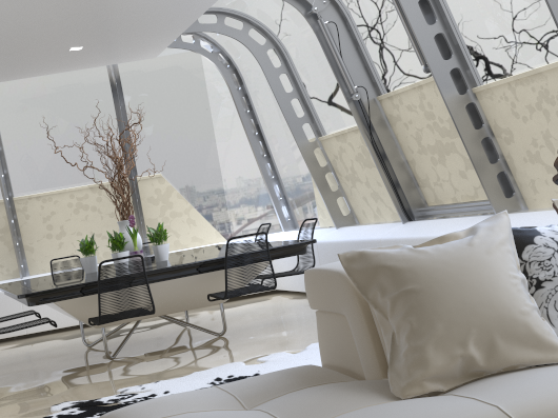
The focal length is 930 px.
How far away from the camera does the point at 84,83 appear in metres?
11.2

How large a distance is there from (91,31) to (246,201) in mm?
4244

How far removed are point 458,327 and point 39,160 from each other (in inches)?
366

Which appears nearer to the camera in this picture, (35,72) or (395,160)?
(395,160)

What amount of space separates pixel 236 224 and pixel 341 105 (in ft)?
10.2

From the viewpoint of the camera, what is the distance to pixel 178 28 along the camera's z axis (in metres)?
8.80

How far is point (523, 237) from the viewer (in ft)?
10.6

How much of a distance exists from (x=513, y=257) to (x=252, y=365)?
3.79m

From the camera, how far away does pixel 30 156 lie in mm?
11404

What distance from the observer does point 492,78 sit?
7.10m

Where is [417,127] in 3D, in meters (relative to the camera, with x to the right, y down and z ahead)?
(1.22, -0.72, 8.25)

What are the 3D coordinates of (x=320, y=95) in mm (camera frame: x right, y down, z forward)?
(435, -1194, 9785)

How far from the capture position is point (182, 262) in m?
7.71

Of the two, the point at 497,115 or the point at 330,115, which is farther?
the point at 330,115

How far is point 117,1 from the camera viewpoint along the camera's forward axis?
732cm

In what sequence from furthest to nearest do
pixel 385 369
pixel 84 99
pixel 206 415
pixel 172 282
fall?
pixel 84 99, pixel 172 282, pixel 385 369, pixel 206 415

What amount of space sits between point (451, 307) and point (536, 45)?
4053 mm

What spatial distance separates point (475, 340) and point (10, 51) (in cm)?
662

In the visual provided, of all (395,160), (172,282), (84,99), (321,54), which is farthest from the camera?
(84,99)

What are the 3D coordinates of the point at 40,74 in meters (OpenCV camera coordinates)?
(-2.56, -1.45, 9.90)

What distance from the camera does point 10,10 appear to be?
6987 mm

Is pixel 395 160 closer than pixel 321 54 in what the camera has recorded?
Yes

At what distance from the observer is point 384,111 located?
339 inches
